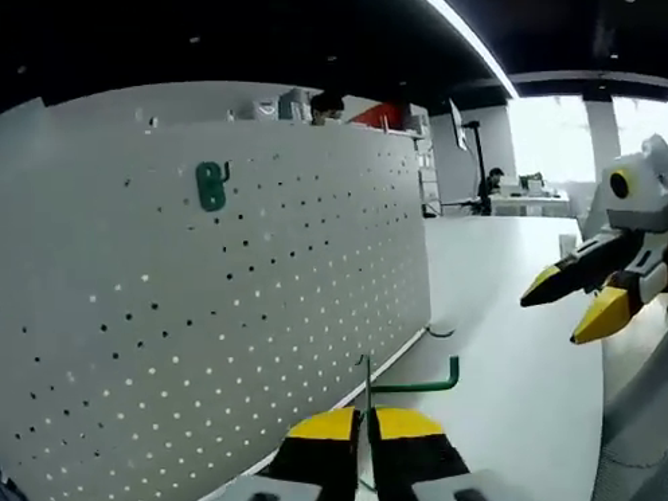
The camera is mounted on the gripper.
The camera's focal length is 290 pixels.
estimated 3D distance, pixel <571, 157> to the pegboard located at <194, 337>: 232 inches
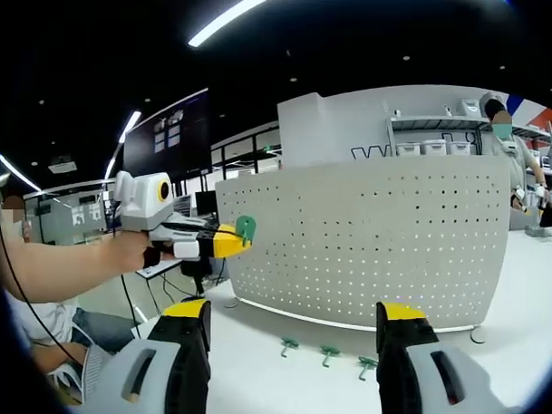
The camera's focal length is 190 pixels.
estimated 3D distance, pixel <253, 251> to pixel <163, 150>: 23 inches
